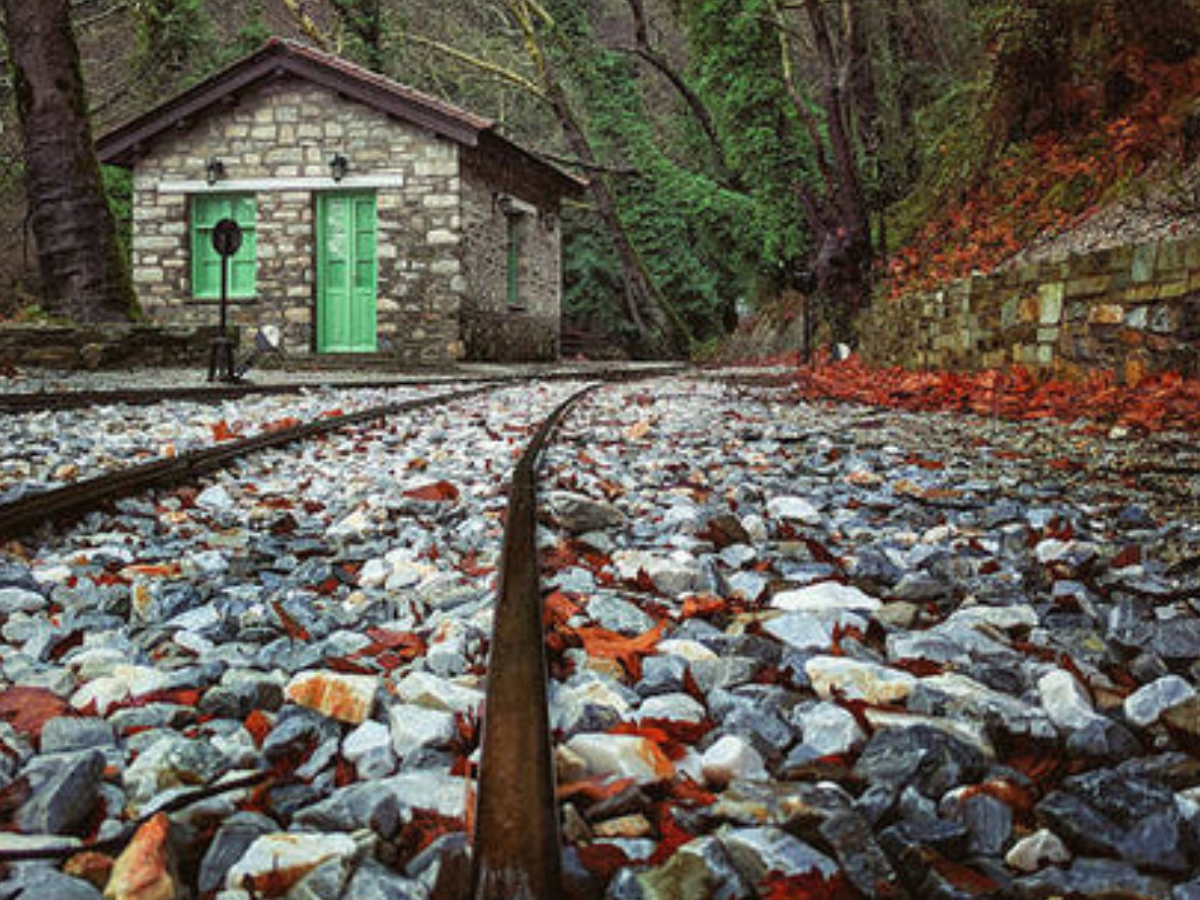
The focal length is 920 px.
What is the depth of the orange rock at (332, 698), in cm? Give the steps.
Opposite edges: (284, 690), (376, 702)
Actual span ~ 13.7 cm
Span in pixels = sqrt((376 - 284)**2 + (702 - 690)**2) = 93 px
Depth = focal length * actual span / span in pixels = 920 * 13.7 / 93 = 135.5 cm
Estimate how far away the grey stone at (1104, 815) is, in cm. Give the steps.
Opposite edges: (1037, 807), (1189, 848)
Actual span ~ 17.7 cm
Span in pixels = sqrt((1189 - 1037)**2 + (848 - 807)**2) = 157 px
Depth = focal length * actual span / span in pixels = 920 * 17.7 / 157 = 103.7 cm
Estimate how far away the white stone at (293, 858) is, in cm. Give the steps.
Opposite edges: (227, 873), (359, 846)
Actual span ~ 14.0 cm
Span in pixels = sqrt((359 - 227)**2 + (873 - 846)**2) = 135 px
Depth = focal length * actual span / span in pixels = 920 * 14.0 / 135 = 95.4 cm
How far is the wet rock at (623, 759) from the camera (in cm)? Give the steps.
Opposite edges: (556, 751), (674, 768)
Actual span ~ 14.9 cm
Span in pixels = sqrt((674 - 556)**2 + (768 - 751)**2) = 119 px
Depth = focal length * actual span / span in pixels = 920 * 14.9 / 119 = 115.2 cm
